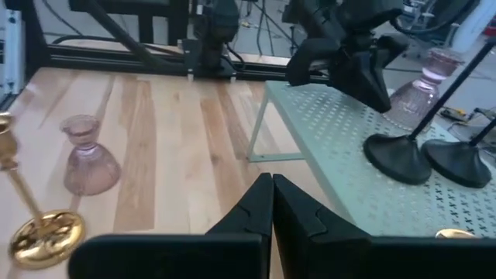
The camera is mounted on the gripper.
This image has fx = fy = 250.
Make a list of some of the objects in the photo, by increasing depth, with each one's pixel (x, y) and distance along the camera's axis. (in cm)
black candlestick: [401, 159], 24.1 cm
black candlestick: [461, 163], 25.7 cm
gold candlestick: [49, 239], 26.7 cm
green perforated metal shelf: [329, 128], 28.4 cm
pink glass candle holder: [91, 170], 32.8 cm

